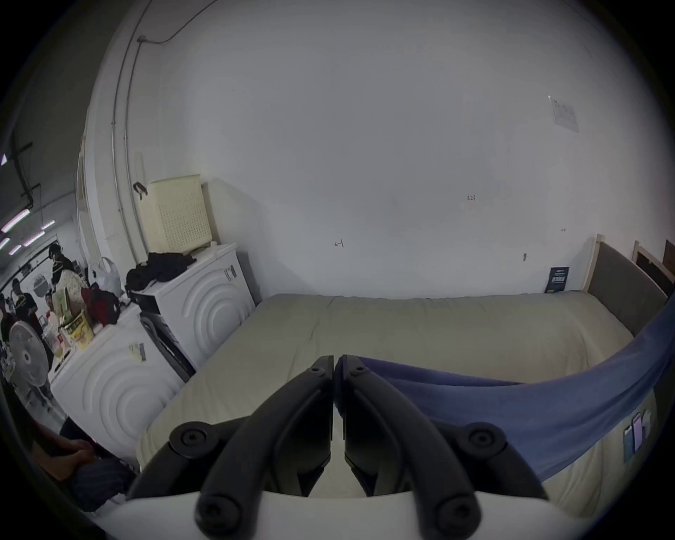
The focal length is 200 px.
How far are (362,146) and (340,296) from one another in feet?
2.464

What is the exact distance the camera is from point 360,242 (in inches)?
37.95

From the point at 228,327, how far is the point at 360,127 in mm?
1204

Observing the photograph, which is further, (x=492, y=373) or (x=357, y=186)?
(x=357, y=186)

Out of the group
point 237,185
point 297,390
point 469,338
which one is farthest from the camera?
point 237,185

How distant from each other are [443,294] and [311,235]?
752 mm

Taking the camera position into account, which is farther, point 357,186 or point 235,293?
point 235,293

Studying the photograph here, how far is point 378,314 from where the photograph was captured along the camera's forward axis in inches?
33.63

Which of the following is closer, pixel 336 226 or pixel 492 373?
pixel 492 373

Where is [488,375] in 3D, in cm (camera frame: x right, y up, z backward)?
(47.1, -32.8, -45.1)

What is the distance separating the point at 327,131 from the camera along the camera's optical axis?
77.2cm

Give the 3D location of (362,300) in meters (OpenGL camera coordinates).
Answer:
(0.127, -0.147, -0.990)

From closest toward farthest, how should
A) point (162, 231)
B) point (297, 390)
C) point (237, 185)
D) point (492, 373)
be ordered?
point (297, 390) → point (492, 373) → point (162, 231) → point (237, 185)

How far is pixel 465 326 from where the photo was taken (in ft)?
2.200

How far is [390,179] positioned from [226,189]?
0.959m

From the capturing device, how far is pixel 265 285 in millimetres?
1285

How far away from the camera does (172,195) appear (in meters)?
0.824

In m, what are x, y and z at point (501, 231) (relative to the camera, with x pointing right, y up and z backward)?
(0.768, 0.183, -0.721)

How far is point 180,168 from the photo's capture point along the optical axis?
1.092m

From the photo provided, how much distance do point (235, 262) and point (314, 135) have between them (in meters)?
0.807

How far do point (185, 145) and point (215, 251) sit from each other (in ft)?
3.026

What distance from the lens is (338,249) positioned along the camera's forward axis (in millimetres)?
1018

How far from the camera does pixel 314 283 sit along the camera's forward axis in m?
1.153
